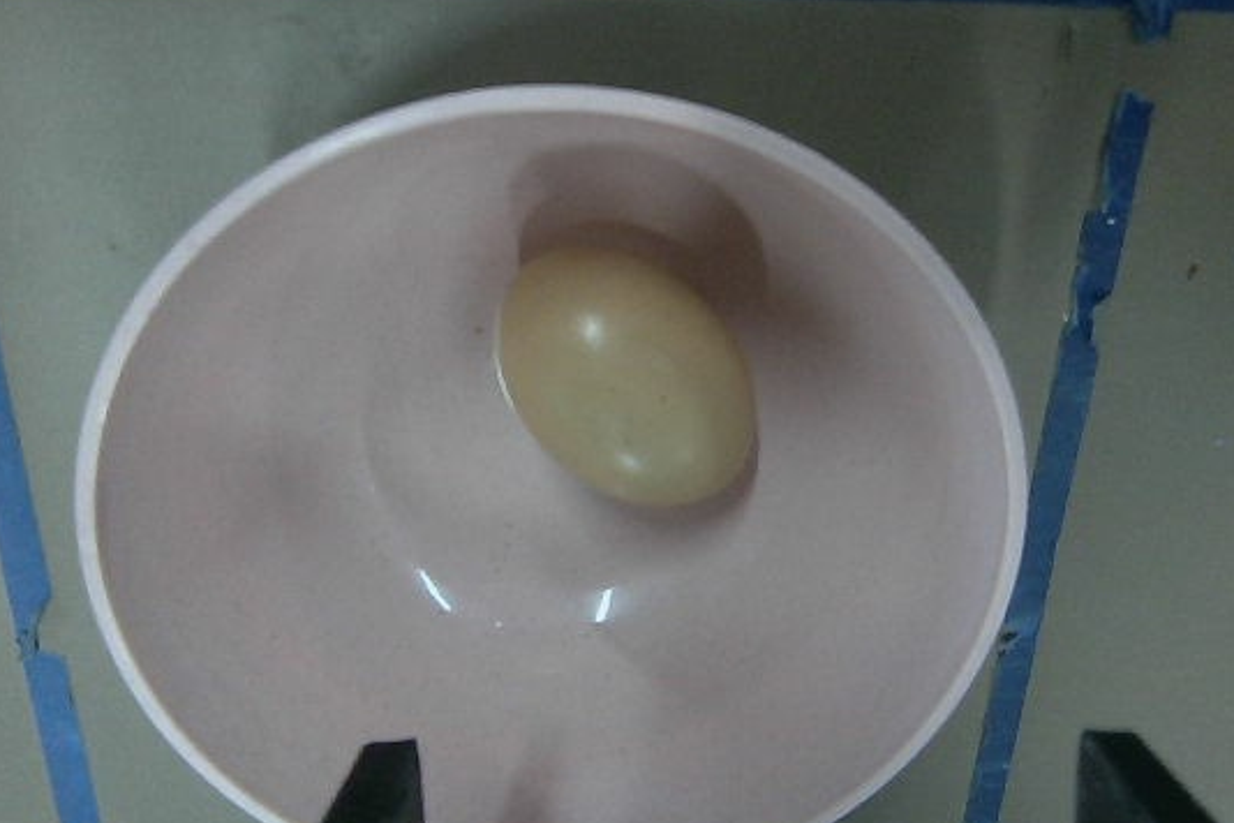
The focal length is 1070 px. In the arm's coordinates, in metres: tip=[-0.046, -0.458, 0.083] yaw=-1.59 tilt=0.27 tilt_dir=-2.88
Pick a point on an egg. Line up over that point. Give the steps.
Egg: at (622, 371)
Spot straight below the gripper: (687, 510)
Offset right in the picture ~ -0.014 m
Offset up in the picture ~ 0.043 m
Picture right, in the arm's axes = (cos(yaw), sin(yaw)) = (cos(-1.59), sin(-1.59)) = (-0.019, -1.000)
Picture up, in the arm's axes = (-sin(yaw), cos(yaw)) = (1.000, -0.019)
Move = offset right * picture right + offset up * picture up = -0.014 * (-0.019, -1.000) + 0.043 * (1.000, -0.019) = (0.043, 0.013) m
New position = tip + move = (-0.046, -0.458) + (0.043, 0.013) = (-0.003, -0.445) m
Distance to move = sqrt(0.043**2 + 0.013**2) = 0.045 m
Lined up to begin with (within 0.02 m)? 0.045 >= 0.02, so no
